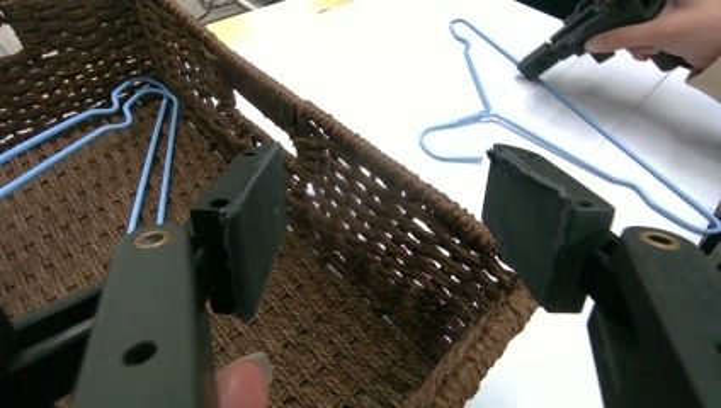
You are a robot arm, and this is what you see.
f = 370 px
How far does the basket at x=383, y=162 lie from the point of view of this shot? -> It's 175 mm away.
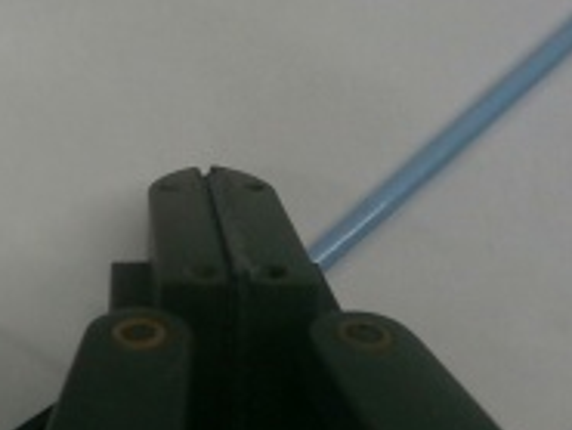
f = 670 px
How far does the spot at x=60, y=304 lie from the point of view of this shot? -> It's 106 mm away.
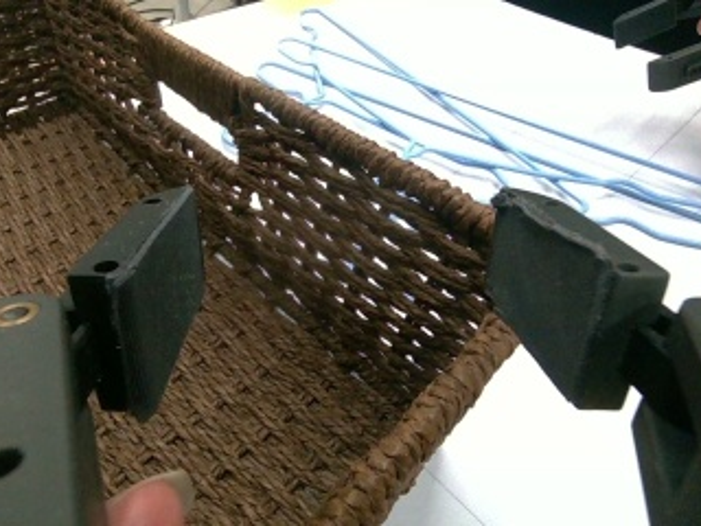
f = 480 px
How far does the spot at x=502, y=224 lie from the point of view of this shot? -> It's 109 mm away.
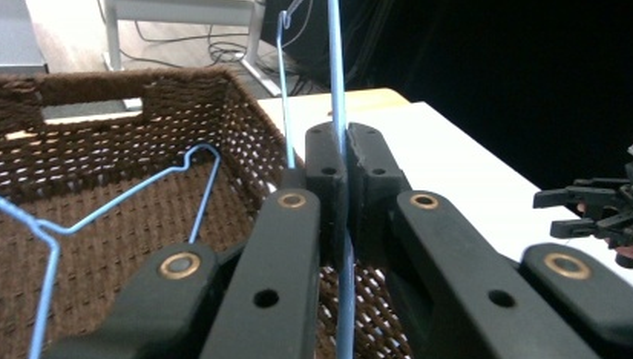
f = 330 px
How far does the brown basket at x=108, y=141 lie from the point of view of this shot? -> It's 332 mm away.
